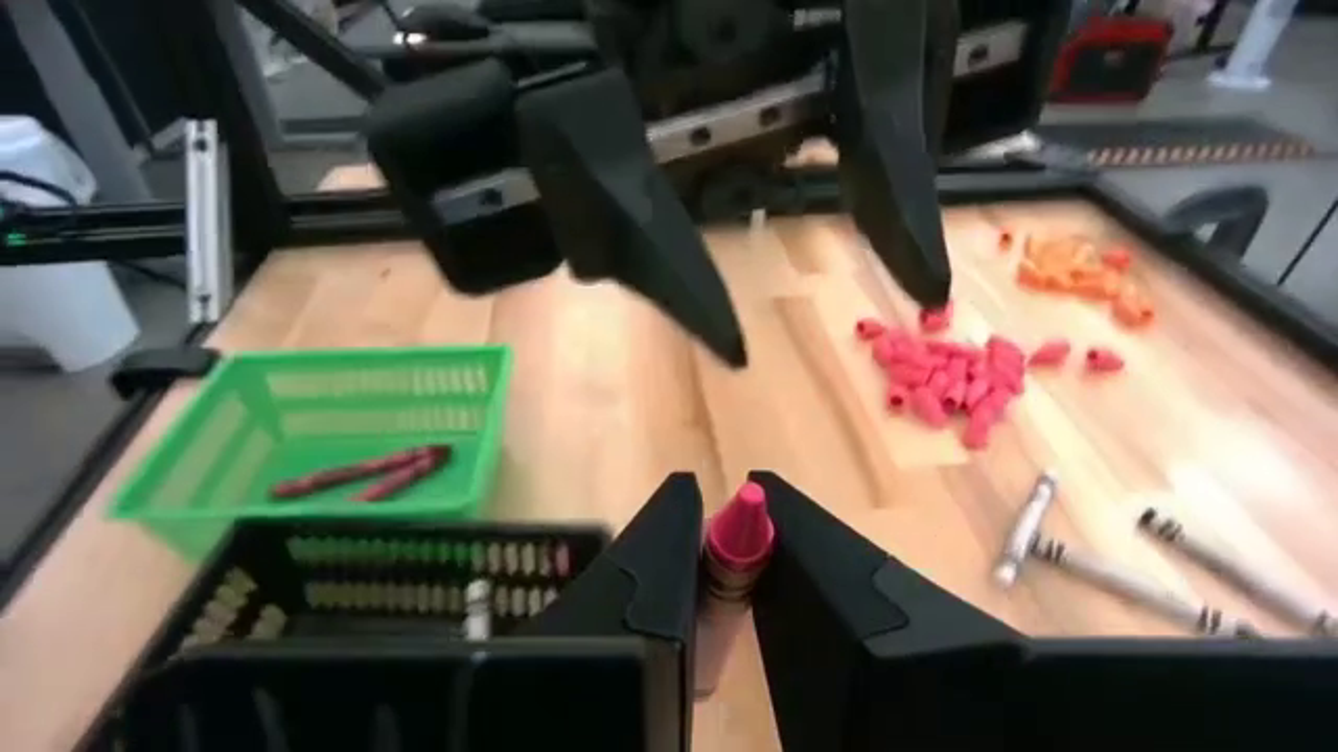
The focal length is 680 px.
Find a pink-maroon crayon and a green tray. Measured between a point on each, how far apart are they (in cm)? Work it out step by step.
Pink-maroon crayon: at (741, 533), depth ~ 8.5 cm
Green tray: at (300, 410), depth ~ 37.0 cm
Offset in the image plane ~ 21.1 cm
Depth offset = 37.0 - 8.5 = 28.5 cm
Total distance = sqrt(offset in the image plane**2 + depth offset**2) = sqrt(21.1**2 + 28.5**2) = 35.5 cm
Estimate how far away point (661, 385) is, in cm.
41.7
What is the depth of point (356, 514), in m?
0.27
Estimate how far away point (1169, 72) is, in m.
3.63
